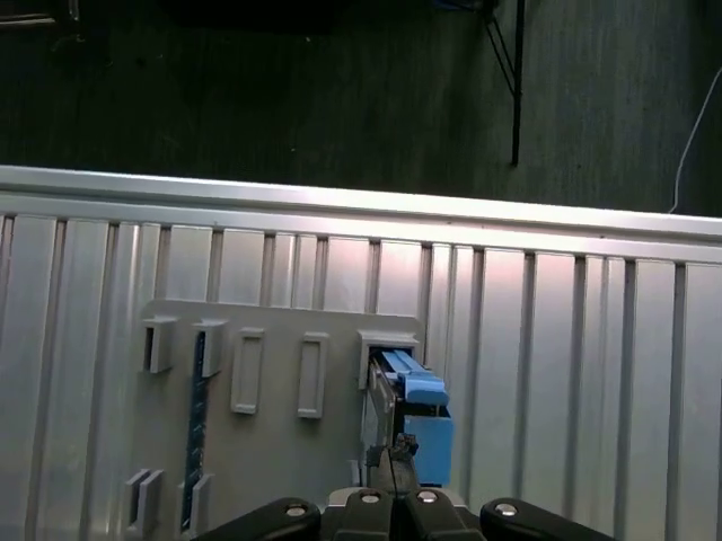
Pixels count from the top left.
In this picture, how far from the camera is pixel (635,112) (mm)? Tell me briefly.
The camera is 1198mm from pixel (635,112).
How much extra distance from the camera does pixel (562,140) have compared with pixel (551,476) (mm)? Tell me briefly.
It's 844mm farther away.
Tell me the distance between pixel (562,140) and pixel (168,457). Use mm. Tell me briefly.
Looks like 1198mm.
